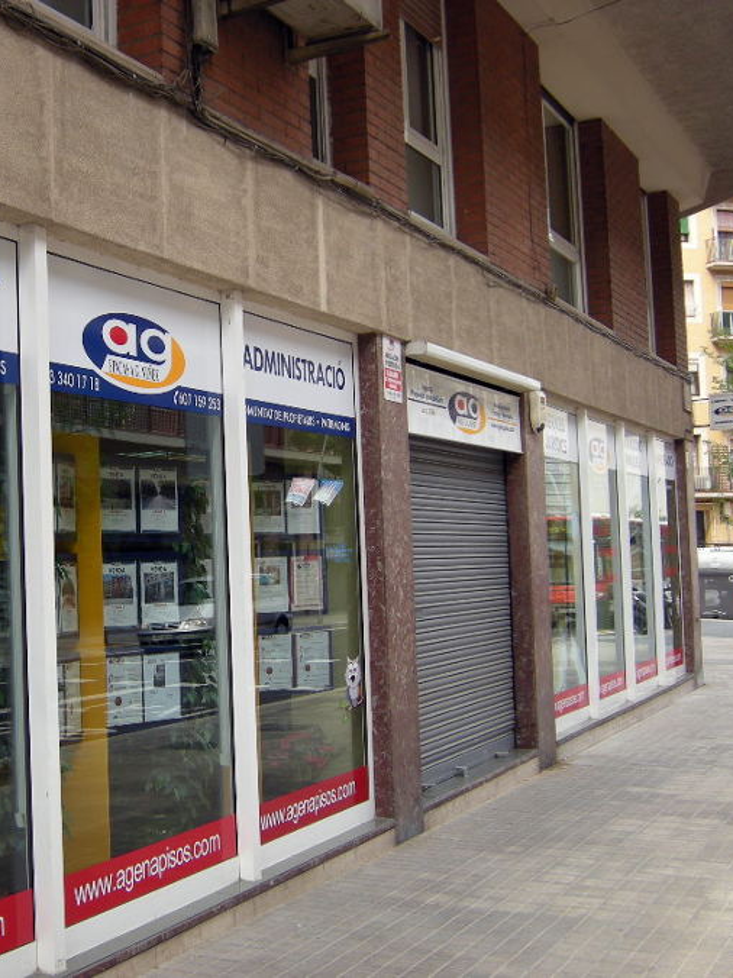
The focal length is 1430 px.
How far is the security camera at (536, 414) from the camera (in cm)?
1022.9
